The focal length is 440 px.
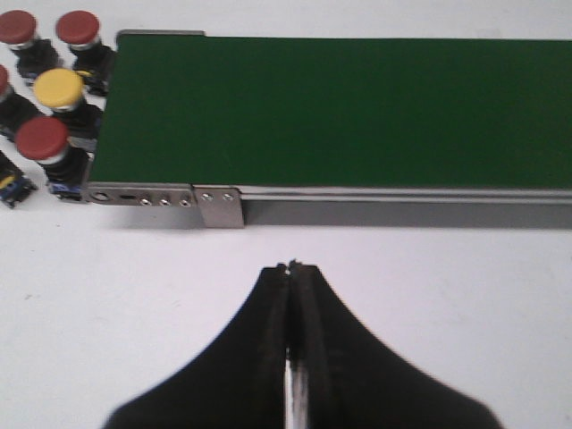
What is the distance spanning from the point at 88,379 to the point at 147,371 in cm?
4.3

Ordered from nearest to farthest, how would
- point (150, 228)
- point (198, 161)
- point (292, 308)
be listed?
point (292, 308) → point (198, 161) → point (150, 228)

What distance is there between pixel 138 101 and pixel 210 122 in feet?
0.20

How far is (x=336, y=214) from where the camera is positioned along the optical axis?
39.3 centimetres

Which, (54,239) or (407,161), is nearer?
(407,161)

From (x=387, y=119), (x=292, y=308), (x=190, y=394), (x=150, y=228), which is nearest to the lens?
(x=190, y=394)

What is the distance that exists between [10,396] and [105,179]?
0.563 feet

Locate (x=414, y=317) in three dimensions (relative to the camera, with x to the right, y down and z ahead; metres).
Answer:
(0.101, 0.098, 0.351)

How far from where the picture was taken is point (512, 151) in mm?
342

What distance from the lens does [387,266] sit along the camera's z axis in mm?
370

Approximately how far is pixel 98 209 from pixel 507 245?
35.8 centimetres

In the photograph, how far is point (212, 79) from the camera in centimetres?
37.1

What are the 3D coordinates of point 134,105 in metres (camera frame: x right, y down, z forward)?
(-0.123, -0.072, 0.356)

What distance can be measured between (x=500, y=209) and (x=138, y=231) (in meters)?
0.32

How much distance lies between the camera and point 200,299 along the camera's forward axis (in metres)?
0.35

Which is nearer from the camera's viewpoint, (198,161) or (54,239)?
(198,161)

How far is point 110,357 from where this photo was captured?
1.091 ft

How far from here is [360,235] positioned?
1.258ft

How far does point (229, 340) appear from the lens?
8.2 centimetres

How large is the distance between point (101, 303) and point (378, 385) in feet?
1.09

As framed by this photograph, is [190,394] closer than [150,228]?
Yes

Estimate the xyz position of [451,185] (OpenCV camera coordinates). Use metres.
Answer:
(0.122, -0.007, 0.327)

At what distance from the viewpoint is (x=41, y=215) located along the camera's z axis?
1.263 feet
